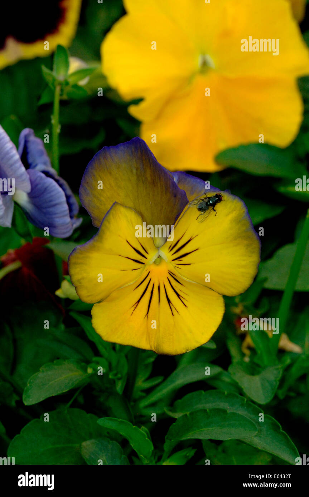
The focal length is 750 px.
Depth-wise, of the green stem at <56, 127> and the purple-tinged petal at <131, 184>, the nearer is the purple-tinged petal.
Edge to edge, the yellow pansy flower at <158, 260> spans 2.1 in.
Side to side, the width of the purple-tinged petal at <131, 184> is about 1.0 in.
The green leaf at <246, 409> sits 8.4 in from the camera.
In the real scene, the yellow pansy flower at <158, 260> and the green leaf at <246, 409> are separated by 2.0 in, point to point.
